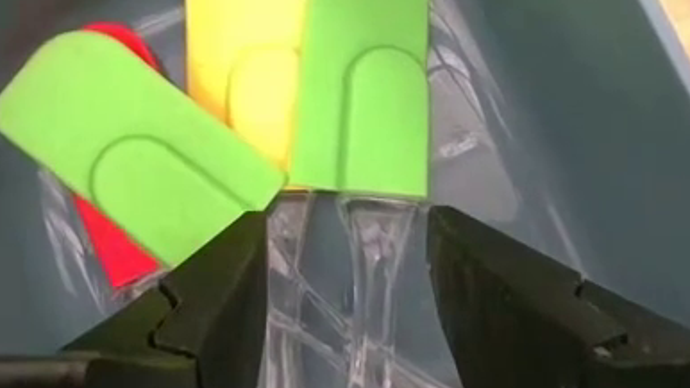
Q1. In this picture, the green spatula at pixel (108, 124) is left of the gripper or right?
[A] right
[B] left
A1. B

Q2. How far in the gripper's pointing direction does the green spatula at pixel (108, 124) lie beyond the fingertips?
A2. 16 mm.

